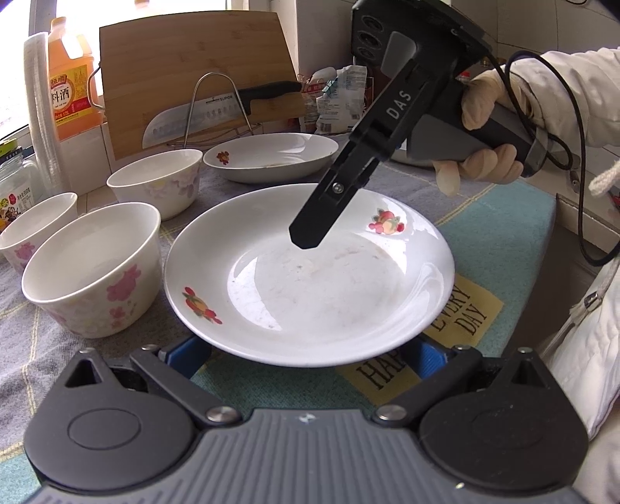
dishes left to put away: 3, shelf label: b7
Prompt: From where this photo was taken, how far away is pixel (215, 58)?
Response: Close to 383 millimetres.

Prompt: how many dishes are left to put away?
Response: there are 3 dishes left to put away.

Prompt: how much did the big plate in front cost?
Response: can't tell from the photo.

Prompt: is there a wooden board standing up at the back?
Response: yes, a wooden board is standing up at the back.

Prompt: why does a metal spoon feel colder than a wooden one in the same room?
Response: metal conducts heat away from your hand faster than wood does.

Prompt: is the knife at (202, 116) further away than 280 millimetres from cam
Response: yes

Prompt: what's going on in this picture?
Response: a gripper is holding a white flowered plate over a table with bowls and another plate, while a gloved hand holds a second black device over it.

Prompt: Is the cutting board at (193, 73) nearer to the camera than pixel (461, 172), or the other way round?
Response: Pixel (461, 172) is the nearer one.

